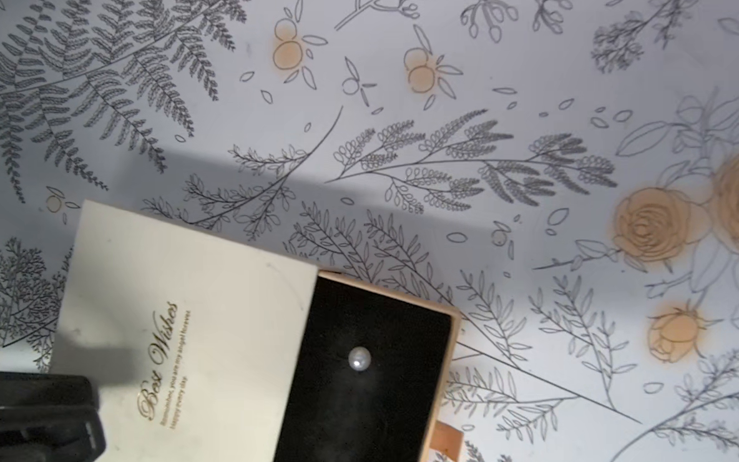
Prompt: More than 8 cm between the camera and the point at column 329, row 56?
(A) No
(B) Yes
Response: B

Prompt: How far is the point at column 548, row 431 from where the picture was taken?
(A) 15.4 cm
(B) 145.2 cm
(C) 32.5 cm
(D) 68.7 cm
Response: A

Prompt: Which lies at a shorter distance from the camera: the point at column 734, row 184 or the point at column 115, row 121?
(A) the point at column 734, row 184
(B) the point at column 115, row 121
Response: A

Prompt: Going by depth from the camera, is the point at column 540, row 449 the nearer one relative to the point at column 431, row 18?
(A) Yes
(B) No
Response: A

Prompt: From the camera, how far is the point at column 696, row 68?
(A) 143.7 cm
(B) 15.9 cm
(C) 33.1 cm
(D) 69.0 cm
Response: B

